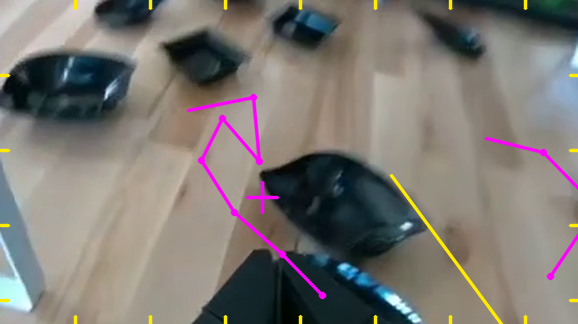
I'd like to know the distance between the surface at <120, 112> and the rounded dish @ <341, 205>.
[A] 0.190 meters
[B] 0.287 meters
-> A
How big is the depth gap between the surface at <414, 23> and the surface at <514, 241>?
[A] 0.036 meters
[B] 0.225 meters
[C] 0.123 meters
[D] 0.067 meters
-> B
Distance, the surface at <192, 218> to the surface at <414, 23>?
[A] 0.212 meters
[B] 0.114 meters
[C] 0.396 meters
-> C
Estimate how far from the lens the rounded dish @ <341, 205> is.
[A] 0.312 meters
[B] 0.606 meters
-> A
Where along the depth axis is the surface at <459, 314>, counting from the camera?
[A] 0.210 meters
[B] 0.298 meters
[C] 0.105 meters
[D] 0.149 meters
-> B
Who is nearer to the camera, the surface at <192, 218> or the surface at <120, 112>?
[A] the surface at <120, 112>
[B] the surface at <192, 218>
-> B
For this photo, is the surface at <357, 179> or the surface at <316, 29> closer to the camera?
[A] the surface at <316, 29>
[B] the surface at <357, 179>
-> B
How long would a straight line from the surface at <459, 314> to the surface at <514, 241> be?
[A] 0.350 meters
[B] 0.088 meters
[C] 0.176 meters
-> B
